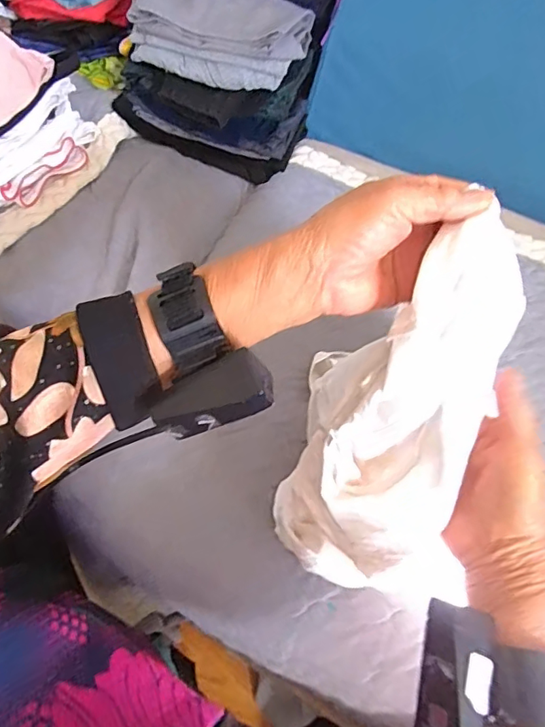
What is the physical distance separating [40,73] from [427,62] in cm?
55.1

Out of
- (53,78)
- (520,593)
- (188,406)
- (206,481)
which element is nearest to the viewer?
(188,406)

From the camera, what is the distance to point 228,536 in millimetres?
506

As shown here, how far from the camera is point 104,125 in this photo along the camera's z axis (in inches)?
26.76

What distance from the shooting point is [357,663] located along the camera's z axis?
1.602 ft

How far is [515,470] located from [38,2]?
90.3 cm

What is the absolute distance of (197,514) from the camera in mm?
511

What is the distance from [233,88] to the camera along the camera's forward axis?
0.629 metres

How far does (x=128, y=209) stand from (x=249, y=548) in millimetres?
460

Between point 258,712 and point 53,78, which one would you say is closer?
point 53,78

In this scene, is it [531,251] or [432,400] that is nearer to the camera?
[432,400]

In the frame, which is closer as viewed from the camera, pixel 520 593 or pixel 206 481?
pixel 520 593

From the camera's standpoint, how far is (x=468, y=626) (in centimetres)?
29.7

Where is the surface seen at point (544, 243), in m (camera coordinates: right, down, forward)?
(0.377, -0.178, 0.730)

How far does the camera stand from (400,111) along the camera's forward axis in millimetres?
774

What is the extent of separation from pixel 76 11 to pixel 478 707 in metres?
0.921

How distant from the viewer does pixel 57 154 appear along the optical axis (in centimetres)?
65.0

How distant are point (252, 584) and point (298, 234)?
0.349m

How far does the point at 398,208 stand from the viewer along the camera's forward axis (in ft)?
0.897

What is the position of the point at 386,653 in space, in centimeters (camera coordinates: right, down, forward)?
(9.5, 24.6, 49.1)

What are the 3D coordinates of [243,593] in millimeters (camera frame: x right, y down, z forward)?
(-32, 205, 496)

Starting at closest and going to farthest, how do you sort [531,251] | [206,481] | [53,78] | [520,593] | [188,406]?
[188,406], [520,593], [206,481], [53,78], [531,251]

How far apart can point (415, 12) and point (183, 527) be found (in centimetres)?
72.4
